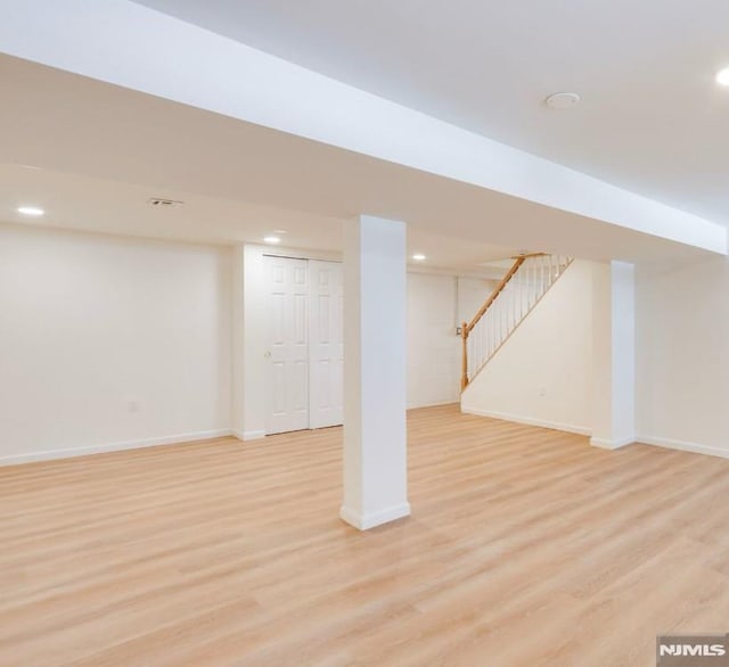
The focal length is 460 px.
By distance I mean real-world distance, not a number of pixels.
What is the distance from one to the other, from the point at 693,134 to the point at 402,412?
7.41 feet

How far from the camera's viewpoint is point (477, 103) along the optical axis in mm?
2021

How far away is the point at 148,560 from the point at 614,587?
2.45 m

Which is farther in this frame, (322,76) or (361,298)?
(361,298)

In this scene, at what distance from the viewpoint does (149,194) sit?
10.7ft

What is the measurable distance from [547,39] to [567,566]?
8.15 feet

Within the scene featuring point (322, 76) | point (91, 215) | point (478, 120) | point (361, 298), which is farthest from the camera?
point (91, 215)

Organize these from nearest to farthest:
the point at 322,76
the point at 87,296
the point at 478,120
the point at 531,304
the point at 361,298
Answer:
the point at 322,76 < the point at 478,120 < the point at 361,298 < the point at 87,296 < the point at 531,304

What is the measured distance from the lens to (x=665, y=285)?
16.5ft

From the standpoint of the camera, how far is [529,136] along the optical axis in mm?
2355

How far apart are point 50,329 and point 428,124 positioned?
4218mm

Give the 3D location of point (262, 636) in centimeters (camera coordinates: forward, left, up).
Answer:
(192, 43, -127)

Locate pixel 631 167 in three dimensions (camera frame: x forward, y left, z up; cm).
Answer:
(283, -164, 102)

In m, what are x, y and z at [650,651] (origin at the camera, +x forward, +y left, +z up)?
(1.83, -1.14, -1.27)

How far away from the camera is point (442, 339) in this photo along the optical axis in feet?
25.5

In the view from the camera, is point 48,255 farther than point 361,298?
Yes

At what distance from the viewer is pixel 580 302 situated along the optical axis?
562 centimetres

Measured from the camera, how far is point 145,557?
8.52 ft

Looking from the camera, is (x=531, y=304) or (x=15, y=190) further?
(x=531, y=304)

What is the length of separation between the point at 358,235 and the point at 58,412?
3657 millimetres

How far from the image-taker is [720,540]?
2.79 meters

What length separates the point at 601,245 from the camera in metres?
3.95

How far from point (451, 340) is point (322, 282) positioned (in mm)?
2893
